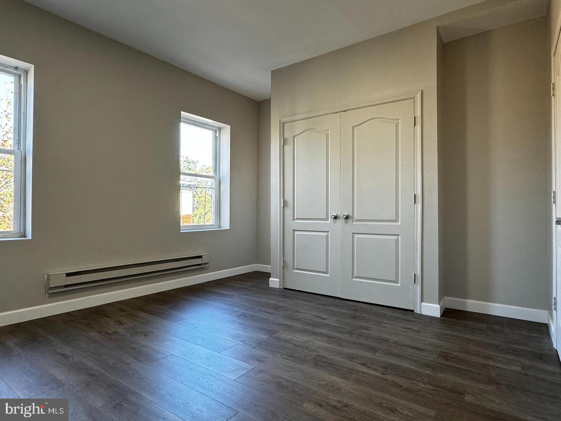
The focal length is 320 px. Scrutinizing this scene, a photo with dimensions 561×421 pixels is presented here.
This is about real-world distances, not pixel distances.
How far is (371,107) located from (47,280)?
3720 mm

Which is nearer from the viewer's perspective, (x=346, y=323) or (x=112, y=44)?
(x=346, y=323)

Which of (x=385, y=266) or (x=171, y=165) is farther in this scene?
(x=171, y=165)

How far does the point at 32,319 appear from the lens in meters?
2.98

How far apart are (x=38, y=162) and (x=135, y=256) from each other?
139cm

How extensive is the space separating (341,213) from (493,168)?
158cm

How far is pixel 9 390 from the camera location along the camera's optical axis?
69.6 inches

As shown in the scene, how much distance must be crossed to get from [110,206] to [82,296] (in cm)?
98

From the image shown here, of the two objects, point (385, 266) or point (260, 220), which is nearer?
point (385, 266)

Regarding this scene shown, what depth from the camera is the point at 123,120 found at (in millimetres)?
3730

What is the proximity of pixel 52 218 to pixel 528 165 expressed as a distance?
458 cm

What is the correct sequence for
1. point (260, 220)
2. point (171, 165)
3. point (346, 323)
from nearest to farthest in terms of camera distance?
point (346, 323) → point (171, 165) → point (260, 220)

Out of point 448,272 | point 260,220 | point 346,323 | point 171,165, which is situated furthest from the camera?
point 260,220

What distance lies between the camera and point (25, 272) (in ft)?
9.77

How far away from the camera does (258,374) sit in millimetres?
1984

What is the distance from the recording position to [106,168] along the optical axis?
141 inches

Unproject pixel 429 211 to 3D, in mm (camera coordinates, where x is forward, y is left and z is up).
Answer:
(3189, -1463, -6)

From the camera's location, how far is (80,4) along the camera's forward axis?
2998 mm

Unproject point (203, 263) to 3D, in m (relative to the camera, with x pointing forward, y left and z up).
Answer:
(4.62, 1.10, -0.76)

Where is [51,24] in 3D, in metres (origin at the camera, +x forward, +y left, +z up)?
(3.15, 2.23, 1.81)

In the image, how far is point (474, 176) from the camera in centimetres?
332

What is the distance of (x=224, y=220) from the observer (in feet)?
16.8

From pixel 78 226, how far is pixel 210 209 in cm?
196
